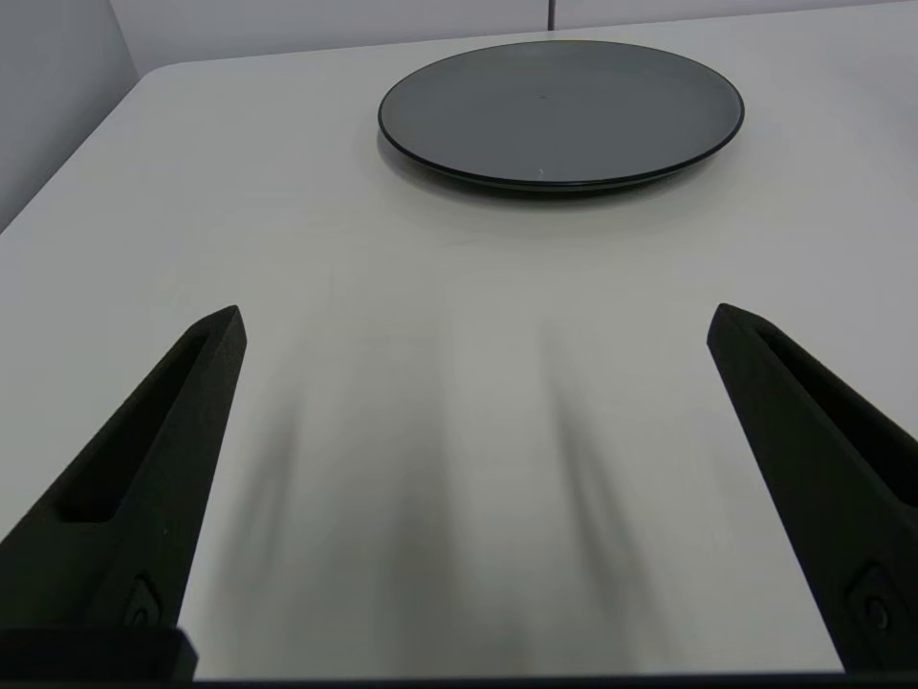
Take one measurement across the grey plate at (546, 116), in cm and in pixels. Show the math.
Physical span ≈ 22.0 cm
Opposite edges: (379, 121), (743, 109)
Span in the image = √((743 − 379)² + (121 − 109)²) = 364 px
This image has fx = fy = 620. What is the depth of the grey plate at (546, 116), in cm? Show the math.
Depth = focal length × physical span ÷ span in the image = 620 × 22.0 ÷ 364 = 37.5 cm
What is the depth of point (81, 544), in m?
0.07
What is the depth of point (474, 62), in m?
0.46
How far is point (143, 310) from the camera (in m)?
0.30
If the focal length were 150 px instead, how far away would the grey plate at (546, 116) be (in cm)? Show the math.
Depth = focal length × physical span ÷ span in the image = 150 × 22.0 ÷ 364 = 9.1 cm
